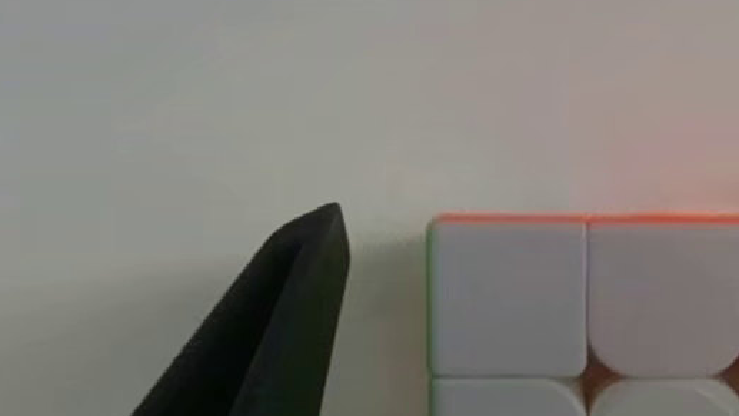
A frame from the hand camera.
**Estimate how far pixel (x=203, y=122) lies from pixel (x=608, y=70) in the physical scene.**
approximately 7.2 centimeters

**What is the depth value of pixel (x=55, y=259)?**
approximately 17.7 centimeters

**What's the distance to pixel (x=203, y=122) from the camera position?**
approximately 17.3 centimeters

